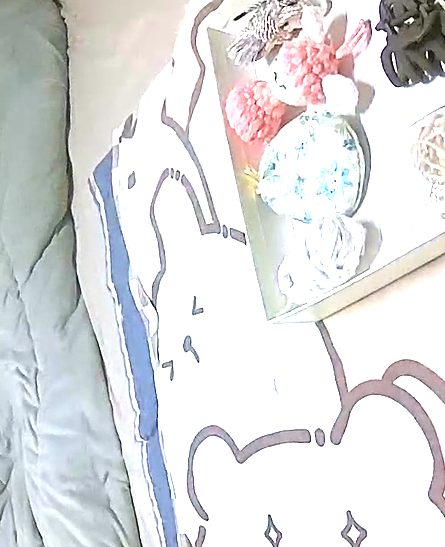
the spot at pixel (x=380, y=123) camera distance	0.417 meters
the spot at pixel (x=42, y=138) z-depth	1.030 meters
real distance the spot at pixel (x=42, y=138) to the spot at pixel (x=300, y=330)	0.739 meters
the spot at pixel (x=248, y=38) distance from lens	0.513 meters
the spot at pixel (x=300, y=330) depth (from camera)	0.486 meters
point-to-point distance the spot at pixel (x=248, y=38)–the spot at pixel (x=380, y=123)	0.170 meters
